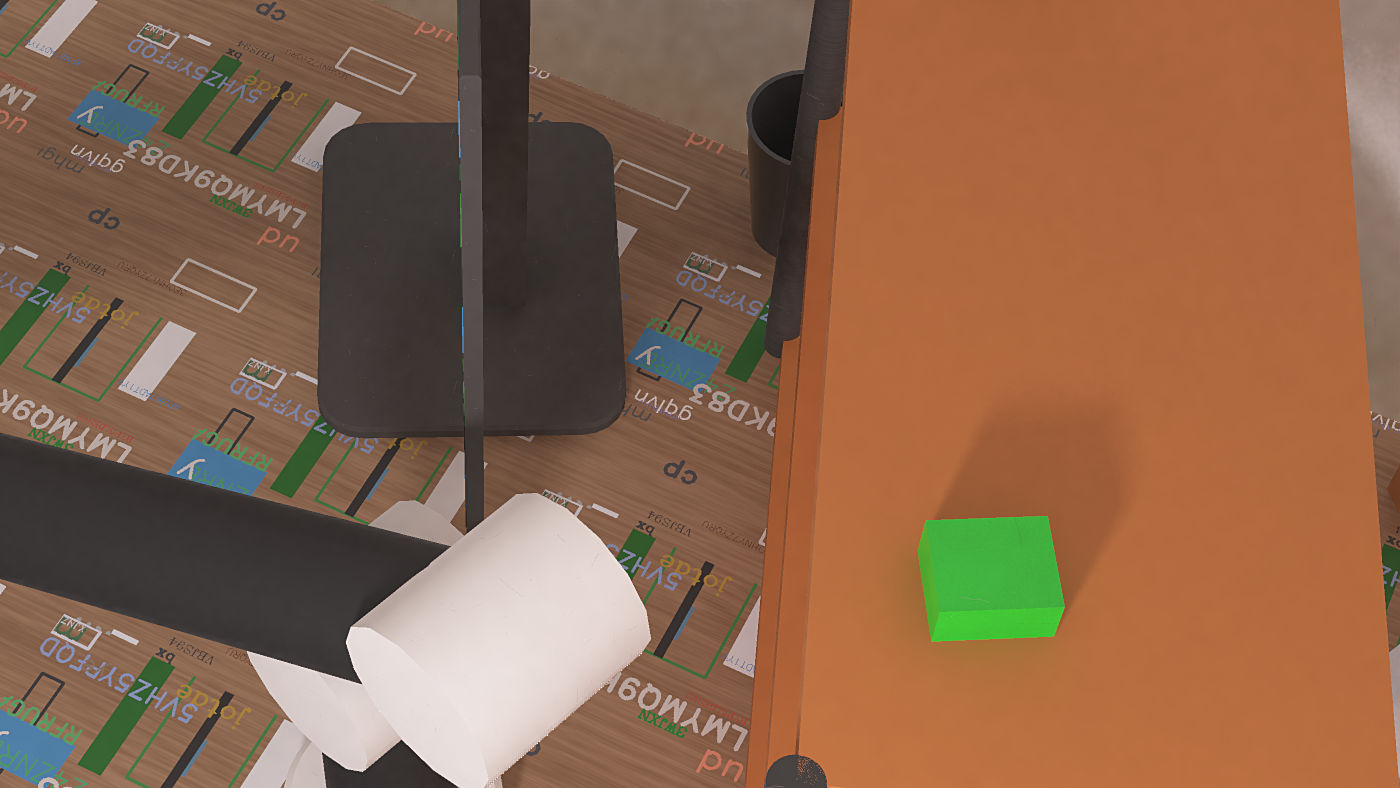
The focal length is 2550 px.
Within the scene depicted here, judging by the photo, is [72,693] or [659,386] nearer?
[72,693]

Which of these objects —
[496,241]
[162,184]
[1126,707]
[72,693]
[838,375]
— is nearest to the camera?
[1126,707]

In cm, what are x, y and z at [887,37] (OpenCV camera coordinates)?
(7.7, -14.7, 105.3)

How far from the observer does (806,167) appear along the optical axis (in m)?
1.31

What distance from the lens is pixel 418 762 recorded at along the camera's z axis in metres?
1.15

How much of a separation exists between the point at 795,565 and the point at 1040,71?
243mm

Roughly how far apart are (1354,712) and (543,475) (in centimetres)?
59.5

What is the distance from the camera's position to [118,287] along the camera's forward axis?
1442 mm

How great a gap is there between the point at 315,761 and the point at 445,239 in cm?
34.8

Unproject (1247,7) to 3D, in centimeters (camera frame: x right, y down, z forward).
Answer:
(23.1, -16.3, 107.6)

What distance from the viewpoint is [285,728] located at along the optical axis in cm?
129.4

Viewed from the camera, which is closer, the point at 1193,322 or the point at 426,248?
the point at 1193,322

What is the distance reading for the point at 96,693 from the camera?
1.30 m

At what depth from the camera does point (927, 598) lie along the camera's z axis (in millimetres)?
897

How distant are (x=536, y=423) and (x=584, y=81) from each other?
378 mm

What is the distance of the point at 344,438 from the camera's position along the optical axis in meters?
1.40

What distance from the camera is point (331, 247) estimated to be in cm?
145.6
